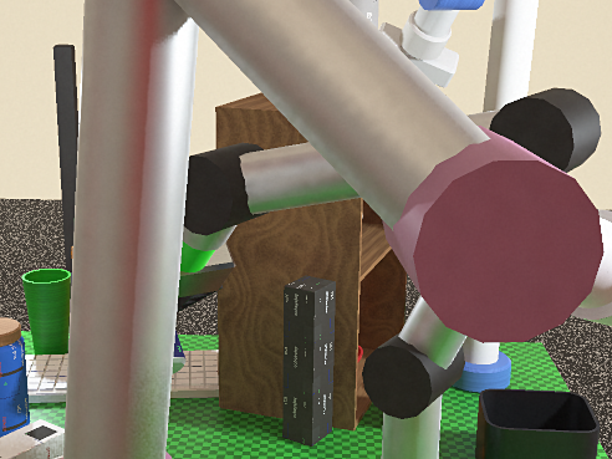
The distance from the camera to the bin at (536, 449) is 1002mm.
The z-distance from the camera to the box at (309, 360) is 1082mm.
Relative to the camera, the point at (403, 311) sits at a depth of 1351mm.
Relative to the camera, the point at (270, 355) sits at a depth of 1160mm.
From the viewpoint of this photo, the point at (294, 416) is 1111mm away.
